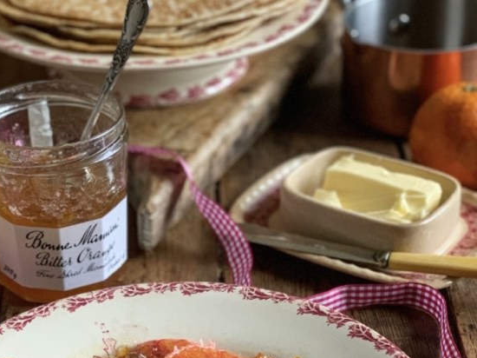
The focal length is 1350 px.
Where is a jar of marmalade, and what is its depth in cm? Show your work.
Location: (53, 188)
Edges: (39, 82), (67, 294)
Size in pixels = sqrt((67 - 39)^2 + (294 - 82)^2) = 214 px
Actual size: about 11.3 cm
Distance from the camera = focal length * actual size / size in pixels = 1350 * 11.3 / 214 = 71.3 cm
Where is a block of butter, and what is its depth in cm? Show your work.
Location: (378, 191)
Edges: (323, 180), (439, 202)
Size in pixels = sqrt((439 - 323)^2 + (202 - 180)^2) = 118 px
Actual size: about 6.7 cm
Distance from the camera = focal length * actual size / size in pixels = 1350 * 6.7 / 118 = 76.7 cm
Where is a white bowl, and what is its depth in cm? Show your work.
Location: (363, 223)
Edges: (280, 194), (460, 223)
Size in pixels = sqrt((460 - 280)^2 + (223 - 194)^2) = 182 px
Actual size: about 10.3 cm
Distance from the camera = focal length * actual size / size in pixels = 1350 * 10.3 / 182 = 76.4 cm
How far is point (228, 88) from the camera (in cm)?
88.5
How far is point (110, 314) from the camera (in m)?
0.667
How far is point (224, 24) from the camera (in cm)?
83.4
